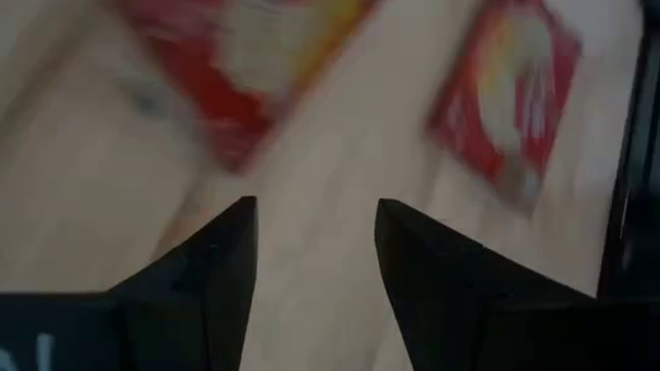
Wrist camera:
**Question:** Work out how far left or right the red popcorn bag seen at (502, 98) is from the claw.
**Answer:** Best guess: 14 cm to the right.

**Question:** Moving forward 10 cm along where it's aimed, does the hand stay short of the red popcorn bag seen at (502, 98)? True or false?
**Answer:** True.

